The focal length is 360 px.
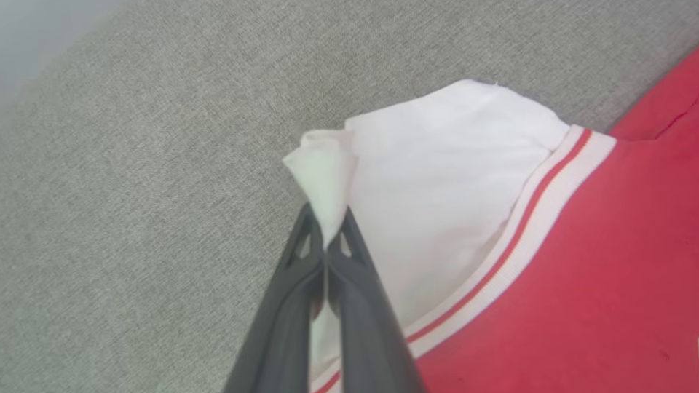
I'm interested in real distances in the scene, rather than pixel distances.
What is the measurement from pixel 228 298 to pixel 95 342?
0.073 meters

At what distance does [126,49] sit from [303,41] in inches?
4.25

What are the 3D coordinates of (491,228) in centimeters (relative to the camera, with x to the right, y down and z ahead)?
(6.5, 1.4, 16.3)

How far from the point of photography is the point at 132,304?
0.173m

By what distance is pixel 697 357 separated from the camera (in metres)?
0.152

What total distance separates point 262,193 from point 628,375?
0.184 meters

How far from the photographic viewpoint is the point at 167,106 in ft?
0.617

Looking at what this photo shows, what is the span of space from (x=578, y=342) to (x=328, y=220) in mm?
134

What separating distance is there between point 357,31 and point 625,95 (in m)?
0.134

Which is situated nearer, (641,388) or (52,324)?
(641,388)

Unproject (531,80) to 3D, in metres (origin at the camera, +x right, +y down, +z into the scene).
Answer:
(0.088, -0.057, 0.172)

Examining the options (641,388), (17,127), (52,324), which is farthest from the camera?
(17,127)

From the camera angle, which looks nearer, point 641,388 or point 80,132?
point 641,388

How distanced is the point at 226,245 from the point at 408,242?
0.287ft

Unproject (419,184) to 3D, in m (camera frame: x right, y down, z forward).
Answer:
(0.033, -0.006, 0.167)

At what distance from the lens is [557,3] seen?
177 mm

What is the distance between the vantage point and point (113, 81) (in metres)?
0.197

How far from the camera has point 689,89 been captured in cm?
16.5

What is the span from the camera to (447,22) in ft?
0.589

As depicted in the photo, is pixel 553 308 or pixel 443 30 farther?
pixel 443 30

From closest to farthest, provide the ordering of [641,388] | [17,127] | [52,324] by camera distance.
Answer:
1. [641,388]
2. [52,324]
3. [17,127]

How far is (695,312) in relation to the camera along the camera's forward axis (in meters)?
0.154

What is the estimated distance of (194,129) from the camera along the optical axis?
0.602 feet
